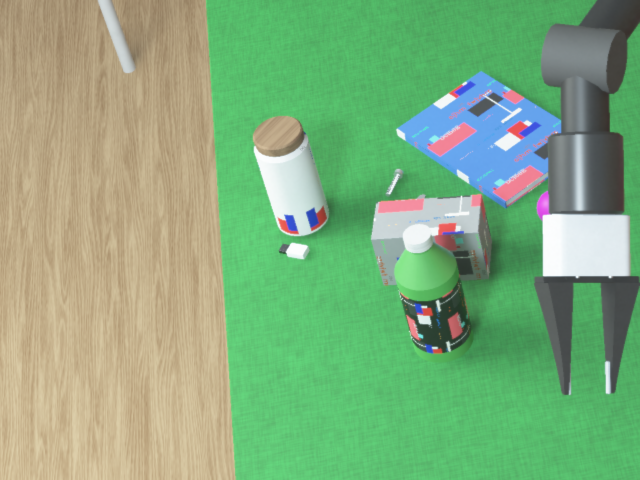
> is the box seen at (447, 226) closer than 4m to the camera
Yes.
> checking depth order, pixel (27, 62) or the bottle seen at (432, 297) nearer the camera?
bottle seen at (432, 297)
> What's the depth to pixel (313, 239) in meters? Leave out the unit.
2.33
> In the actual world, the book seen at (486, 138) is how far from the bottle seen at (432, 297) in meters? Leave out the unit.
0.36
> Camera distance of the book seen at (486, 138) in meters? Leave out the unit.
2.37
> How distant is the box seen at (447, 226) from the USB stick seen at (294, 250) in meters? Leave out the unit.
0.21
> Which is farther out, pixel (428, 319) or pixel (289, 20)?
pixel (289, 20)
